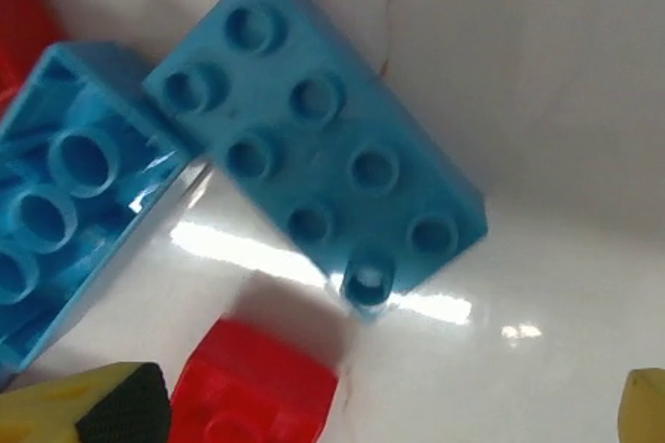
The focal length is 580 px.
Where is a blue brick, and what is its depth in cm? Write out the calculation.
Position in the image: (311, 148)
Opposite edges: (202, 19), (443, 266)
Size in the image = √((443 − 202)² + (266 − 19)²) = 345 px
Actual size ≈ 6.2 cm
Depth = focal length × actual size / size in the image = 580 × 6.2 / 345 = 10.4 cm
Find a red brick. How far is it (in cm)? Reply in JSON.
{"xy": [241, 423], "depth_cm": 12.3}
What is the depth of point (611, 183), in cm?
12.1
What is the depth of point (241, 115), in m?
0.11
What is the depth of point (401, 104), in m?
0.12
